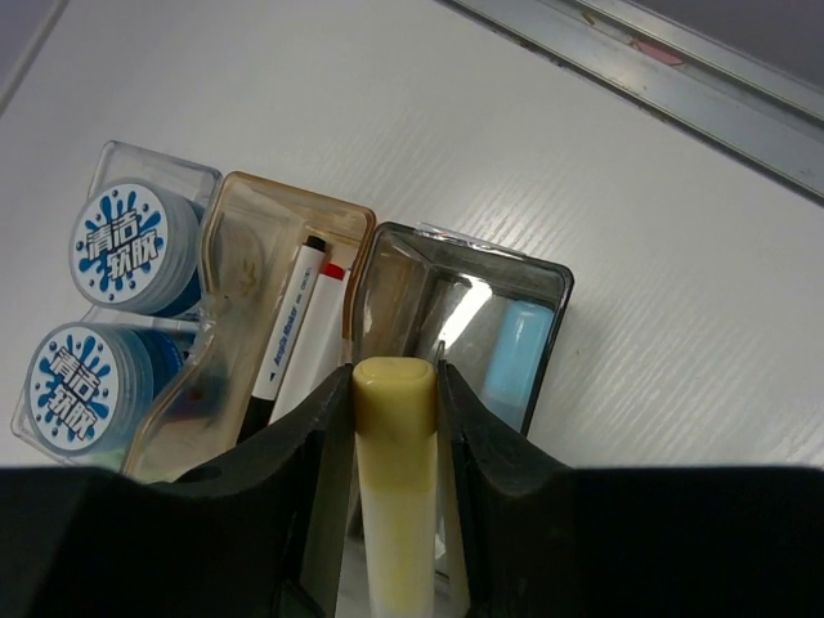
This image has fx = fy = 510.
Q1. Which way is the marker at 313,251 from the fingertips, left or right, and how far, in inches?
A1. 1.9 inches left

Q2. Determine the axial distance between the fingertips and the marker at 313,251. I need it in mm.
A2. 119 millimeters

